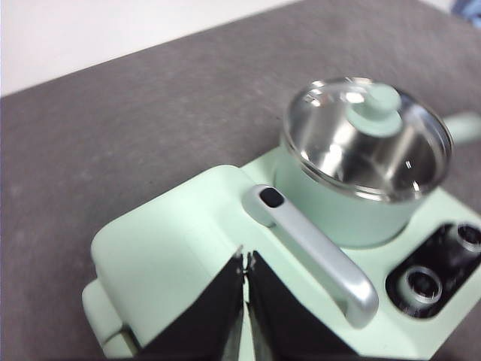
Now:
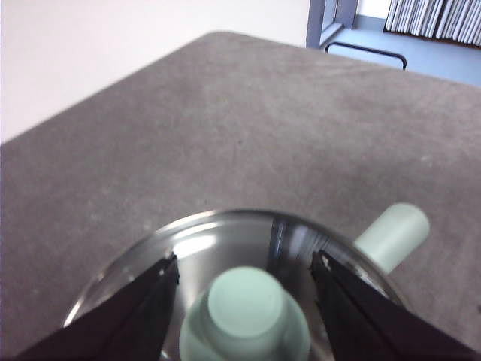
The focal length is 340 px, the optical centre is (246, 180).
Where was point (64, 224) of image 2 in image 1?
[242, 92]
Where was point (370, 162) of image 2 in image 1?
[469, 112]
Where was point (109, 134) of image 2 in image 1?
[273, 43]
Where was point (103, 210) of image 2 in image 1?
[266, 91]
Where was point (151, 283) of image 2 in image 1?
on the gripper
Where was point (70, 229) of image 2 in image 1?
[245, 95]
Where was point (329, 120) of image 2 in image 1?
[447, 74]
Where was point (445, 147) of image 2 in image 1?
out of view
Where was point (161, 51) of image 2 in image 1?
out of view
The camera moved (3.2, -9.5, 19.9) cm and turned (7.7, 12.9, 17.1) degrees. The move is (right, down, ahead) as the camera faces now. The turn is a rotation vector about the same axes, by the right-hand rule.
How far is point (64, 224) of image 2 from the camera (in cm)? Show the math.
Match in image 1: (242, 92)
Lens distortion: small
Without the rotation = (242, 92) rotated by (-7.7, -12.9, -17.1) degrees = (146, 153)
Shift in x = 146 − 64 = 82 px
Pixels from centre = 146 − 246 = -100 px
Depth = (focal length × move right − pixels from centre × move ahead) / shift = (340 × 3.2 − (-100) × 19.9) / 82 = (1088 − (-1990)) / 82 = 3078 / 82 = 37.5 cm
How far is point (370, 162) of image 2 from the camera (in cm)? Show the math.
Match in image 1: (469, 112)
Lens distortion: small
Without the rotation = (469, 112) rotated by (-7.7, -12.9, -17.1) degrees = (350, 119)
Shift in y = 119 − 162 = -43 px
Pixels from centre = 119 − 180 = -61 px
Depth = (focal length × move down − pixels from centre × move ahead) / shift = (340 × (-9.5) − (-61) × 19.9) / (-43) = (-3230 − (-1213.9)) / (-43) = -2016.1 / (-43) = 46.9 cm
